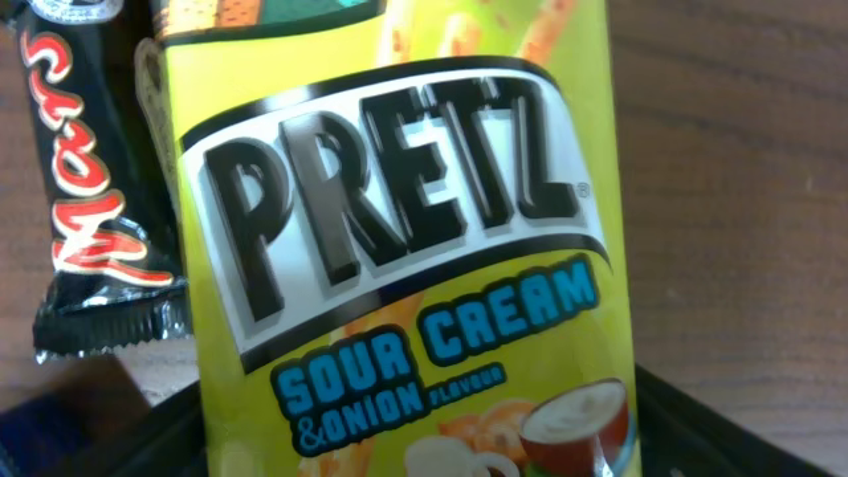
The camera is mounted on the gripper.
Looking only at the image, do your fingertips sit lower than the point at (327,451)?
Nope
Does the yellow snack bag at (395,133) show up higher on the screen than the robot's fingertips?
Yep
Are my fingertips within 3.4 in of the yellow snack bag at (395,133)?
Yep
